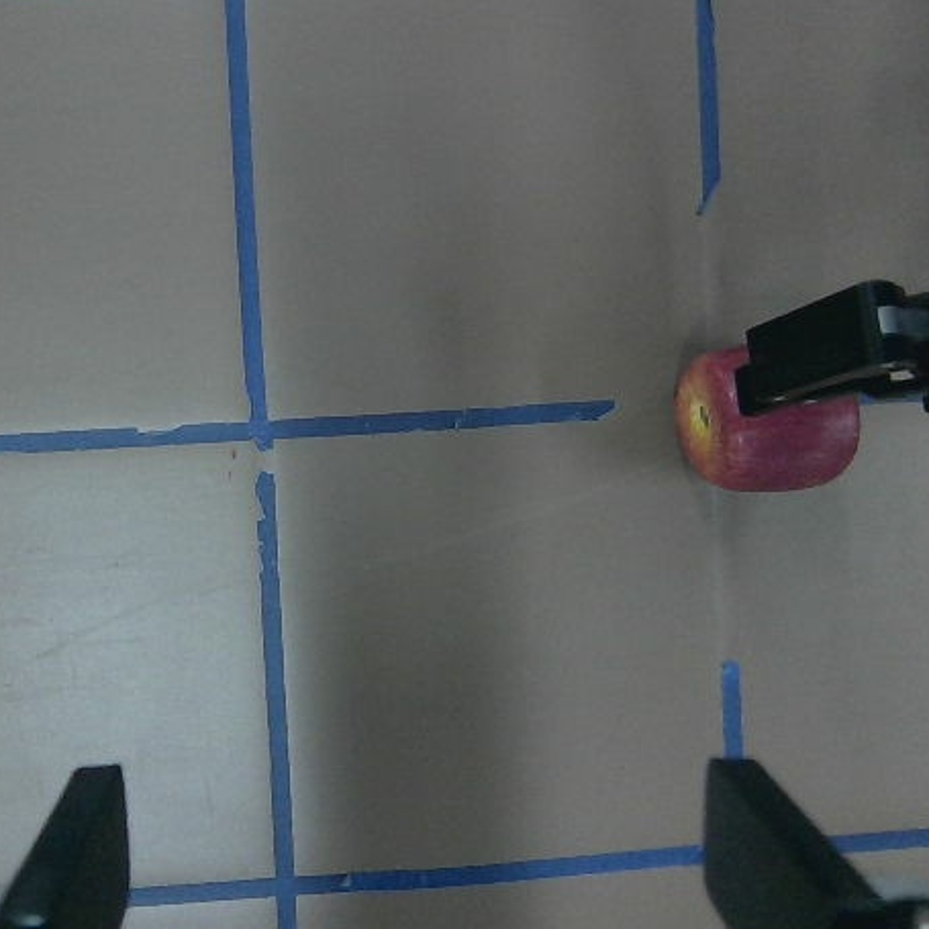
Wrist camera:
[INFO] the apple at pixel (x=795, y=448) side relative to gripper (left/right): right
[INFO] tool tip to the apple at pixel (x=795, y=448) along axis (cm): 27.5
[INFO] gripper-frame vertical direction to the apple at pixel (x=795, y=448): up
